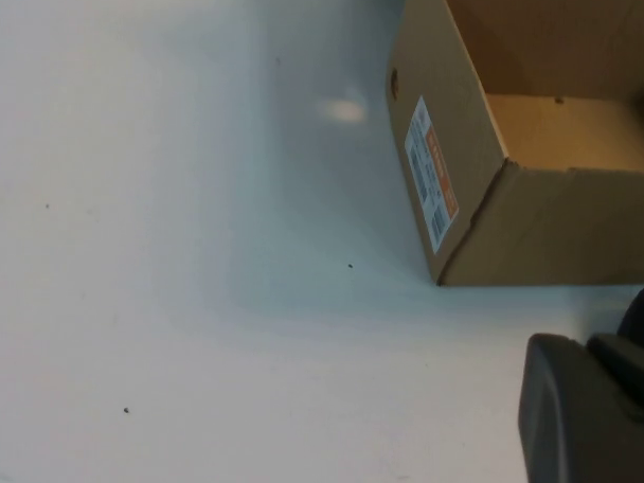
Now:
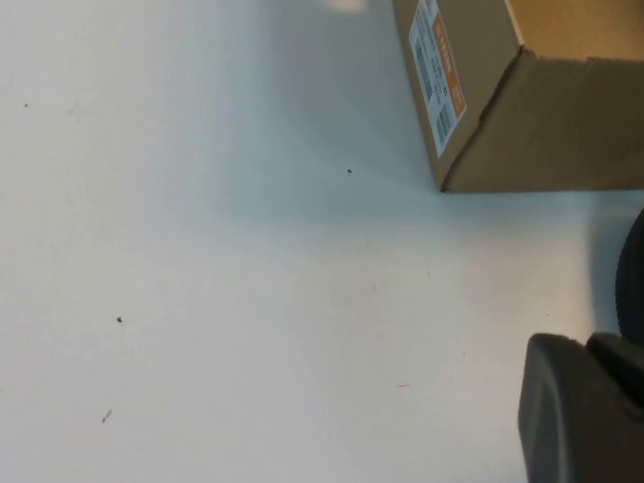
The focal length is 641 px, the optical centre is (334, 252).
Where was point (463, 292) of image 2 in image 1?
[460, 384]
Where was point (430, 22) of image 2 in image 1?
[424, 133]
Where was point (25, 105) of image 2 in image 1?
[49, 205]
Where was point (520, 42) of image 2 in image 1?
[505, 155]
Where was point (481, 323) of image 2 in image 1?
[479, 415]
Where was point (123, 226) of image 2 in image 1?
[135, 319]
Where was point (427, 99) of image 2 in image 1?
[422, 200]
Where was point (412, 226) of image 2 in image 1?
[410, 319]
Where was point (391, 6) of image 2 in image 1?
[388, 116]
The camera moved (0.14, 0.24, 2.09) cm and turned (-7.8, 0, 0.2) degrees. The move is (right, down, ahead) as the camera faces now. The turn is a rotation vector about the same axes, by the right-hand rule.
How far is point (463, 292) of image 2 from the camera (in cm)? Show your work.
Match in image 1: (460, 384)
Lens distortion: small
Without the rotation = (460, 384) rotated by (7.8, 0, -0.2) degrees = (458, 295)
Parallax in x = 458 - 463 = -5 px, too small to triangulate
Depth by eye: about 39.4 cm
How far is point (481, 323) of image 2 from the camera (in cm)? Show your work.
Match in image 1: (479, 415)
Lens distortion: small
Without the rotation = (479, 415) rotated by (7.8, 0, -0.2) degrees = (476, 324)
Parallax in x = 476 - 481 = -5 px, too small to triangulate
Depth by eye: about 38.7 cm
